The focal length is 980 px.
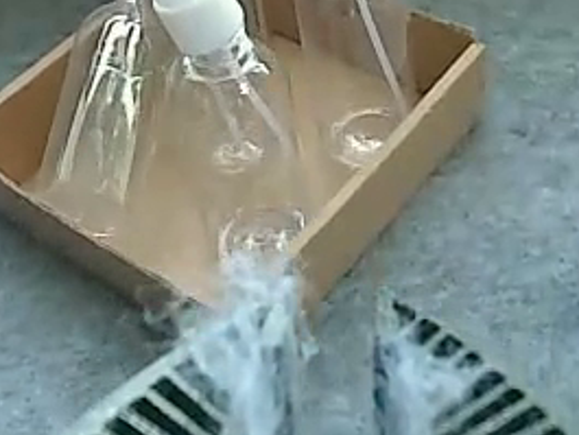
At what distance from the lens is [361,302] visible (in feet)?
1.128

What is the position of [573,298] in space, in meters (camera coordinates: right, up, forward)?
(0.096, -0.027, 0.331)

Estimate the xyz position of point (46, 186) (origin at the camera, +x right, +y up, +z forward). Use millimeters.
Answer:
(-96, 12, 398)

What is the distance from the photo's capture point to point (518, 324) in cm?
32.8

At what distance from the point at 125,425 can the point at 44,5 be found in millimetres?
399

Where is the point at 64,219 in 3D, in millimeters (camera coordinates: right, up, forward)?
(-79, -1, 354)

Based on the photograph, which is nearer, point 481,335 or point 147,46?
point 481,335

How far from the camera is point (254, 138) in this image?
1.271 ft

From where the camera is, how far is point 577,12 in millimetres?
408

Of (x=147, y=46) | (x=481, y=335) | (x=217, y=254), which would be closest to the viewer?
(x=481, y=335)

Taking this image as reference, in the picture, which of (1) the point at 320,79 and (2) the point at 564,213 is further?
(1) the point at 320,79

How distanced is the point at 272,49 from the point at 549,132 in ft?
0.412

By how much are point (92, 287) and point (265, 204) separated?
0.230 feet

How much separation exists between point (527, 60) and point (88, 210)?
18.6 centimetres

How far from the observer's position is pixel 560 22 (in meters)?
0.406

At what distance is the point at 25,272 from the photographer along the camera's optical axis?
0.377 metres

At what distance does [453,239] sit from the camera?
0.352 meters

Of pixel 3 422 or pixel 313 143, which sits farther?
pixel 313 143

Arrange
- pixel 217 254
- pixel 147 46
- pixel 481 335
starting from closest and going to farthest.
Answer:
pixel 481 335 < pixel 217 254 < pixel 147 46

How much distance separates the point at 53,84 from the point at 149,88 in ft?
0.124

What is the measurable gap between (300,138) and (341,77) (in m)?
0.030

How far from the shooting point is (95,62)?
397 mm

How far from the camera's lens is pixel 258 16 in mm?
436
